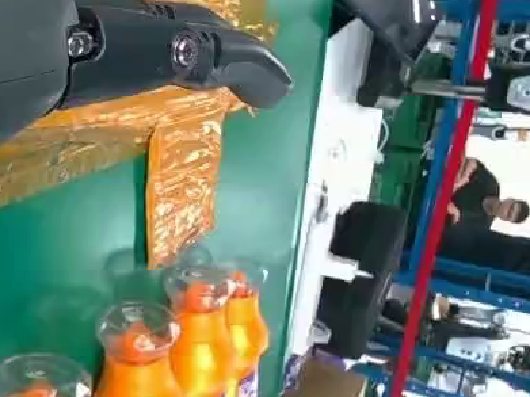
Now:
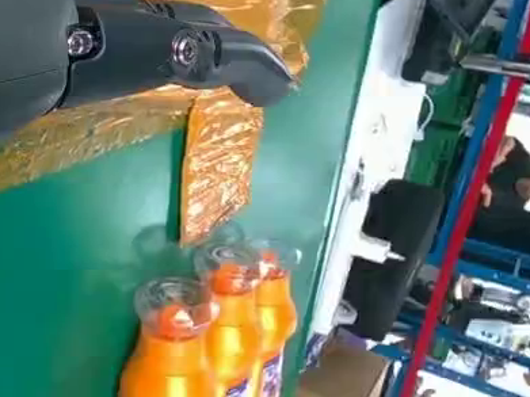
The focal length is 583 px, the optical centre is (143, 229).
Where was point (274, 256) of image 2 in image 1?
[242, 275]
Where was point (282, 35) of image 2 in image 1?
hidden
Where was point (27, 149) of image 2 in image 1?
out of view
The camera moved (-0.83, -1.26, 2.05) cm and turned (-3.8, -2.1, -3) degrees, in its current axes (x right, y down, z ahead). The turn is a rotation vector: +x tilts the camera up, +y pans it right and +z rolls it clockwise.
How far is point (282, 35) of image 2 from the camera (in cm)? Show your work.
In image 1: hidden, so can't triangulate
Estimated depth ≈ 53.4 cm
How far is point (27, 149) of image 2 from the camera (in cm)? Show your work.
In image 1: out of view, so can't triangulate
Estimated depth ≈ 30.9 cm
